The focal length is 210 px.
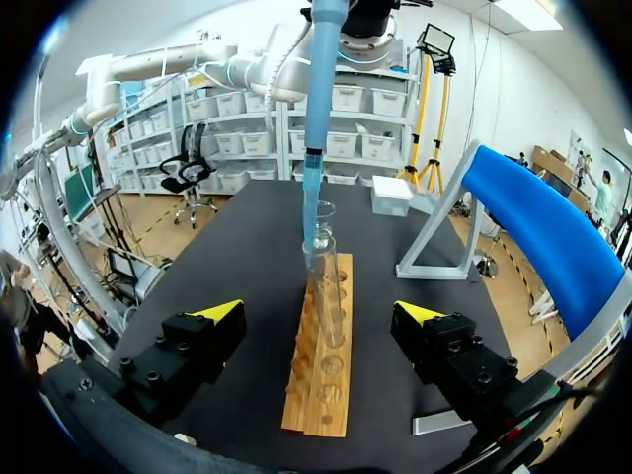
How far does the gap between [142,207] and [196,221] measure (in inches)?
51.19

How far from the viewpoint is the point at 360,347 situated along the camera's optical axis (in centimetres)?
26.2

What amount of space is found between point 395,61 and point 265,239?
2260 mm

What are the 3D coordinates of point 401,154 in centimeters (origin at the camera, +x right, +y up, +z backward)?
(83.8, 78.5, -193.7)

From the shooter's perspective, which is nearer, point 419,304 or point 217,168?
point 419,304

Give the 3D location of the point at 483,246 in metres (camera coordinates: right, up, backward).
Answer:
(1.668, -0.161, -1.647)

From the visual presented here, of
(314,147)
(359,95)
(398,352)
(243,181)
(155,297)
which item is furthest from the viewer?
(243,181)

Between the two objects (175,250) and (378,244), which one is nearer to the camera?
(378,244)

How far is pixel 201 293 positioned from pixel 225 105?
6.445 ft

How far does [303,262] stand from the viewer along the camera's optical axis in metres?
0.406

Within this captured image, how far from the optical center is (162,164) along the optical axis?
1.601 metres

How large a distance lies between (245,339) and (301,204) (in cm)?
41.2

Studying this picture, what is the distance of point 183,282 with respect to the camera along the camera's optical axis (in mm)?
341

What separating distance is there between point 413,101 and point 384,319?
2003mm

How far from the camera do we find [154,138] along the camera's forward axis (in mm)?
2150

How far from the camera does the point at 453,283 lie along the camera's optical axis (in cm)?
34.9

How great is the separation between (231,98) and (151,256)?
1640 mm

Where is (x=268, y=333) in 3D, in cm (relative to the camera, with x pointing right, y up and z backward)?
(-7.8, -15.3, -27.8)

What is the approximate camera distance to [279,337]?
27.4 centimetres

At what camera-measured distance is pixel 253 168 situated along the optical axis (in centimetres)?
208.6

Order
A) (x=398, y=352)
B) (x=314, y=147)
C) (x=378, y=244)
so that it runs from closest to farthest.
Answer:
1. (x=314, y=147)
2. (x=398, y=352)
3. (x=378, y=244)

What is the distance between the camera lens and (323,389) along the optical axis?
14.9cm

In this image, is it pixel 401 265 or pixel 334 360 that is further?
pixel 401 265
